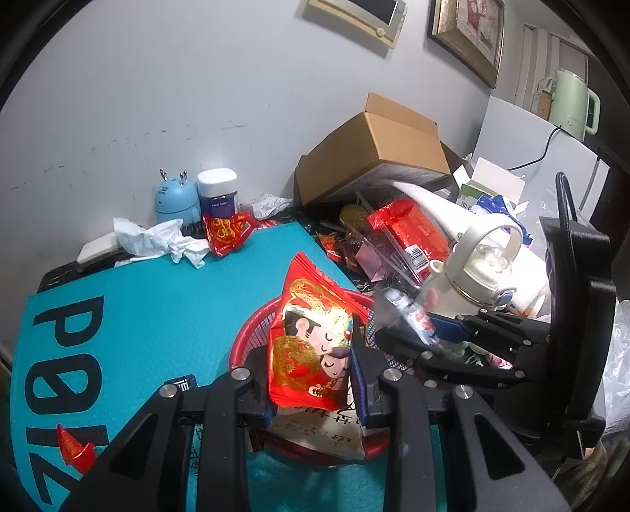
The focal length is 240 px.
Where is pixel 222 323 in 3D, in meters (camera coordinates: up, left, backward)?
(-0.070, 0.113, -0.279)

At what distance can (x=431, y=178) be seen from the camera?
0.435 metres

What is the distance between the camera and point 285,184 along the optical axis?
0.506m

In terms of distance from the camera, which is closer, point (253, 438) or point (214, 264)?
point (253, 438)

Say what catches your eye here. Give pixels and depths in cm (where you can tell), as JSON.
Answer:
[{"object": "cardboard box", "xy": [377, 145], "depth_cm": 30.9}, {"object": "teal mat", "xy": [157, 315], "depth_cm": 26.5}, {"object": "blue gadget", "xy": [176, 196], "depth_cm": 33.4}, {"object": "jar", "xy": [217, 193], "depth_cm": 37.7}, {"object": "red mesh basket", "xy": [252, 335]}, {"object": "white kettle-shaped bottle", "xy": [484, 271], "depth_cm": 19.3}]

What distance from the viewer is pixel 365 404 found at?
0.228ft

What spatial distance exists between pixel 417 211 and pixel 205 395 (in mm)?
412

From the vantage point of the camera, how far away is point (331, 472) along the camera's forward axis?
0.166 m

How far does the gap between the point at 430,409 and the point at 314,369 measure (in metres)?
0.048

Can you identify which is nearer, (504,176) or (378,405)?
(378,405)

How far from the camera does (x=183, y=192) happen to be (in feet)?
1.117

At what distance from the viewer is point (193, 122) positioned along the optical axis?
32.4 centimetres

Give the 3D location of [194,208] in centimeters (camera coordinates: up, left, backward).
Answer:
(9.7, 20.2, -36.6)

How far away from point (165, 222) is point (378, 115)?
0.383m

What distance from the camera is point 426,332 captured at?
15.4 cm

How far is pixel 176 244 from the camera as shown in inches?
12.80

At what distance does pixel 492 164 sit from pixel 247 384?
23.17 inches

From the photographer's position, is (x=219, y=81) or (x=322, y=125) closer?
(x=219, y=81)
